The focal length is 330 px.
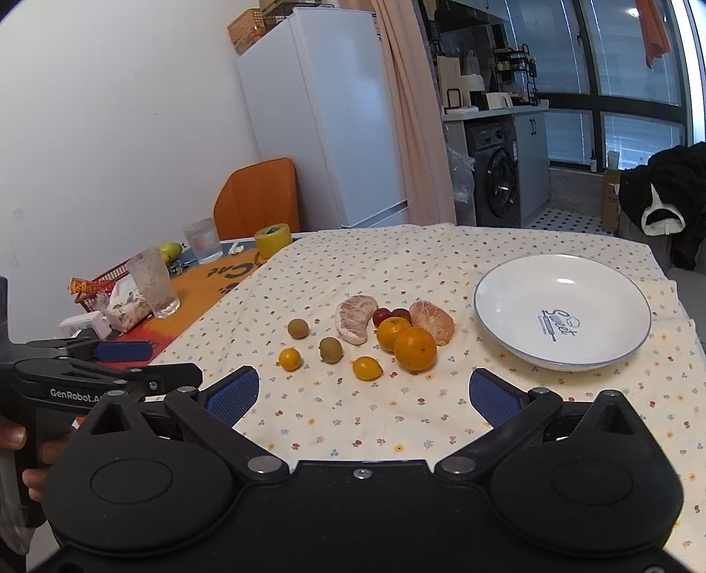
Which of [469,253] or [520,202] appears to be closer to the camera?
[469,253]

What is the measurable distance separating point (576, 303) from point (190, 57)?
5.300 feet

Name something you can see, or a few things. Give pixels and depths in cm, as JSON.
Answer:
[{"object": "fruits", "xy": [354, 317], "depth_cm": 40.2}, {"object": "round oranges", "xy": [415, 348], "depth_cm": 30.5}, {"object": "empty plate", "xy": [508, 291], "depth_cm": 37.0}]

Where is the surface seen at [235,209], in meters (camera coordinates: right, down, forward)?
(-0.555, -0.360, 1.338)

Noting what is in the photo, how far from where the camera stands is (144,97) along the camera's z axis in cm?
96.4

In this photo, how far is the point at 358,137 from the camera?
1115mm

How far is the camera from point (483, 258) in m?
0.488

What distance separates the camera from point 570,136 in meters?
2.104

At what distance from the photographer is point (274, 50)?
0.957 metres

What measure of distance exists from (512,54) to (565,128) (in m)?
0.758

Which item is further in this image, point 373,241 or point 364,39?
point 364,39

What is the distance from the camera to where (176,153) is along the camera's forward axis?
1.150 m

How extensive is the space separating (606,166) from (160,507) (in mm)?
2943

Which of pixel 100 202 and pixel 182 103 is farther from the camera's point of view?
pixel 182 103

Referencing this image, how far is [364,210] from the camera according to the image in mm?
1218

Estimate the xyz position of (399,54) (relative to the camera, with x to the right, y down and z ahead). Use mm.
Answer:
(147, -948, 1064)

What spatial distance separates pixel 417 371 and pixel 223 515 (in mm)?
293

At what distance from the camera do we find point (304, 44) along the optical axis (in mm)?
863
